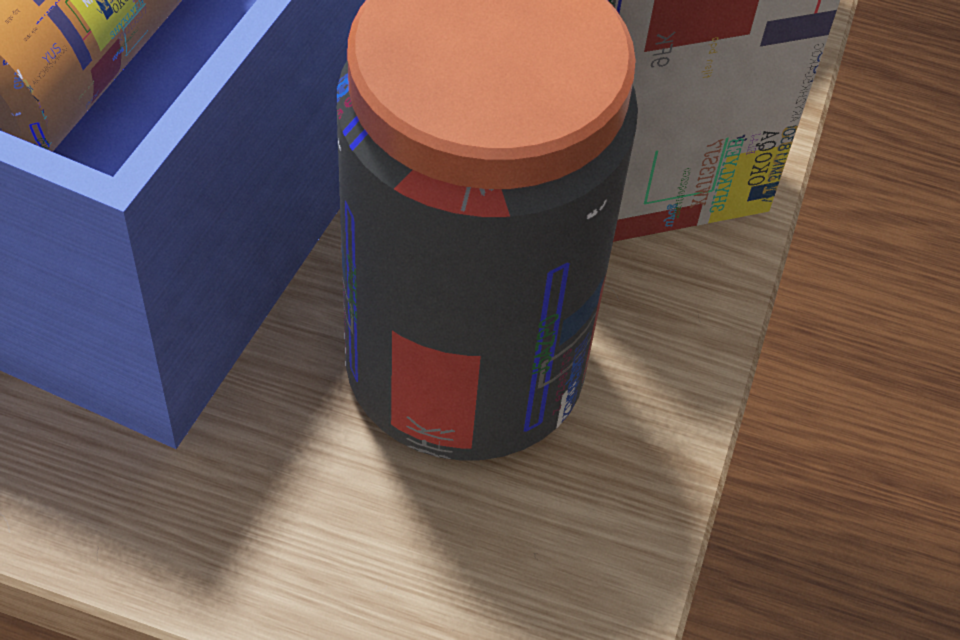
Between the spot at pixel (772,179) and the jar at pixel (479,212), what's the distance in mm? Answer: 190 mm.
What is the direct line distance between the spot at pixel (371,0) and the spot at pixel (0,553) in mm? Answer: 204 mm.
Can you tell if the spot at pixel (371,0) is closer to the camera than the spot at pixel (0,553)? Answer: Yes.
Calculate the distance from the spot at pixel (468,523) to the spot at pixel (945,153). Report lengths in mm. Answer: 1519 mm.
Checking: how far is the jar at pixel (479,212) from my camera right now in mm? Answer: 373 mm.
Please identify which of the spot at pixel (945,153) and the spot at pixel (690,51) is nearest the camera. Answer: The spot at pixel (690,51).
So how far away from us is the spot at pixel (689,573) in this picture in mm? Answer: 462 mm.
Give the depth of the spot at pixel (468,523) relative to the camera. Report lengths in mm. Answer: 468 mm.
